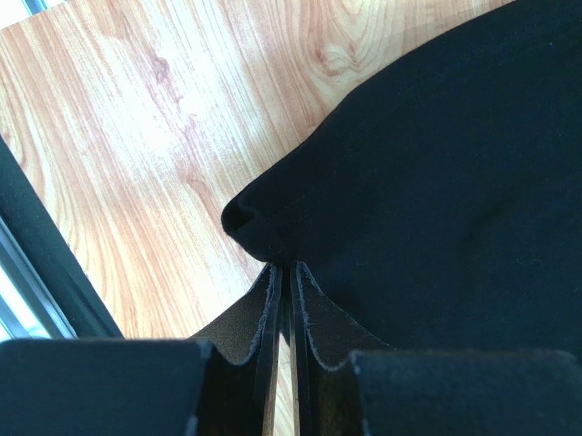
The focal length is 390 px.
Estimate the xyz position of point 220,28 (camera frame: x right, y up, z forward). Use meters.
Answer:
(-0.033, 0.089, 0.184)

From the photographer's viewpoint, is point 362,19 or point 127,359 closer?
point 127,359

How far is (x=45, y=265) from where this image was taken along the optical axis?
232mm

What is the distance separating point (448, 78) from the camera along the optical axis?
7.59 inches

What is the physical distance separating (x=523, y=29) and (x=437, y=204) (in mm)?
92

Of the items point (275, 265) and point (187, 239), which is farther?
point (187, 239)

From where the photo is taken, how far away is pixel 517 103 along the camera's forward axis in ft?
0.651

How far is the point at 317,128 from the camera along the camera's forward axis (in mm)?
196

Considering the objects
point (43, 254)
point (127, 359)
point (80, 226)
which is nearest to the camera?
point (127, 359)

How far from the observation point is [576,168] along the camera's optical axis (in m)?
0.211

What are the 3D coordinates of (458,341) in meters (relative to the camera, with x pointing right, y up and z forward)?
(0.100, -0.075, 0.235)

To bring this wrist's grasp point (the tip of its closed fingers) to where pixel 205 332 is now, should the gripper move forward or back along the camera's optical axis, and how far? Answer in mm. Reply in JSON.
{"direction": "back", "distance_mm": 67}

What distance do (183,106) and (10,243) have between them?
134 millimetres

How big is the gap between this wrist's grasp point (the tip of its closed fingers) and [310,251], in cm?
6.3

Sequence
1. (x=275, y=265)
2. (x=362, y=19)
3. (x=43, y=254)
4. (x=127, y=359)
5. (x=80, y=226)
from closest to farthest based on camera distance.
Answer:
(x=127, y=359), (x=275, y=265), (x=362, y=19), (x=80, y=226), (x=43, y=254)

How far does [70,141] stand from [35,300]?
9.9 centimetres

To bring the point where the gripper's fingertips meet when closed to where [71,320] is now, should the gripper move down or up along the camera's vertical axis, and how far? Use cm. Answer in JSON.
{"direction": "down", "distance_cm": 4.4}

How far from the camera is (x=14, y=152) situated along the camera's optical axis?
0.194m

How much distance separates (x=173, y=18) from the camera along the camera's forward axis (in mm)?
182

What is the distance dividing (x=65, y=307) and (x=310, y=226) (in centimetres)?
16.2

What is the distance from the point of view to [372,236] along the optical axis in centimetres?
21.1

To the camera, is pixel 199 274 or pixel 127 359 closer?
pixel 127 359

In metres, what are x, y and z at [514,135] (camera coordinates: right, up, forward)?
(0.115, 0.043, 0.203)

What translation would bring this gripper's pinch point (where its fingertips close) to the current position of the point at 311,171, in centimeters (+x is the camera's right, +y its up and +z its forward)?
(1.2, 4.4, 4.8)

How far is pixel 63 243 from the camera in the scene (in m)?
0.226

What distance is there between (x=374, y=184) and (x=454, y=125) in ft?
0.162

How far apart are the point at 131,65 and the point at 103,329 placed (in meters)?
0.161
